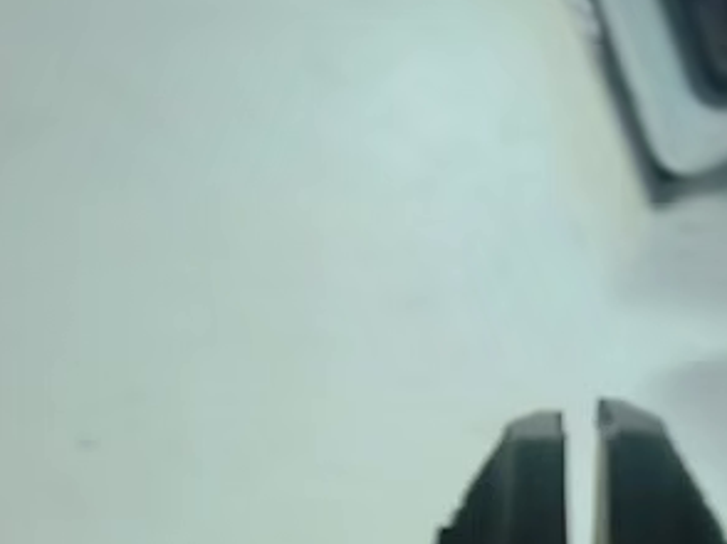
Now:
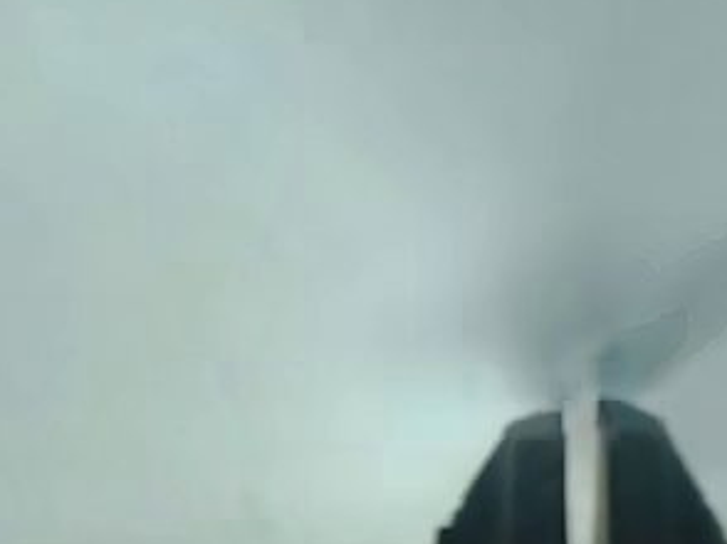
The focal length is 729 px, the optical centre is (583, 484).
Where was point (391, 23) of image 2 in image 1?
out of view
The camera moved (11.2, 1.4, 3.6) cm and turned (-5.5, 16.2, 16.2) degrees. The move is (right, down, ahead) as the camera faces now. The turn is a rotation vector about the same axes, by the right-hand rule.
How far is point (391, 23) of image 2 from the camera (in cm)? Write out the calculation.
Same point in image 1: out of view, so can't triangulate
Depth by eye ≈ 8.7 cm
